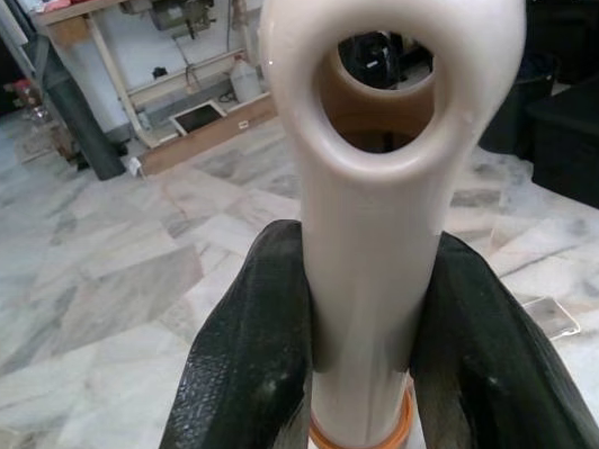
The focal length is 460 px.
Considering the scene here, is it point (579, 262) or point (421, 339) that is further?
point (579, 262)

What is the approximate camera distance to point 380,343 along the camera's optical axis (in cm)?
7.9

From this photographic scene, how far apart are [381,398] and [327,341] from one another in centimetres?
2.4

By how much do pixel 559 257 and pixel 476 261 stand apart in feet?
3.912

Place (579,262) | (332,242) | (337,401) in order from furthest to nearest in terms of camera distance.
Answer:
(579,262)
(337,401)
(332,242)

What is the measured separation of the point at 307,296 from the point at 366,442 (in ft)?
0.162

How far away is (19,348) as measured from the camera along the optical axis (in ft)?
4.354

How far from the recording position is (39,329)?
137.1 centimetres

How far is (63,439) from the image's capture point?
105.1 cm

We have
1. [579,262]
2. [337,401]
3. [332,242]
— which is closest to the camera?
[332,242]

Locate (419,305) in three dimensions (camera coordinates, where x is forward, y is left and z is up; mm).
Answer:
(77, -20, -14)

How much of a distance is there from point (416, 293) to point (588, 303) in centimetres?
111.4

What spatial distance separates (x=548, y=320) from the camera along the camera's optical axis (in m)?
0.975

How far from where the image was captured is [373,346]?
0.258 feet

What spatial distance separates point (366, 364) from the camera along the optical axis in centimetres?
8.2

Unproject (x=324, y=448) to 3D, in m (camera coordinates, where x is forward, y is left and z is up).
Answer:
(0.102, -0.006, -0.049)

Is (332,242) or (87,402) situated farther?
(87,402)

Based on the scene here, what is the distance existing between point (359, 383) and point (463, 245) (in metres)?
0.032

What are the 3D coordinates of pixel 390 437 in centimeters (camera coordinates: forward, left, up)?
(10.7, -2.1, -5.0)

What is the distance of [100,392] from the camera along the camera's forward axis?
1.127 metres

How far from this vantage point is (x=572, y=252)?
1.104 m
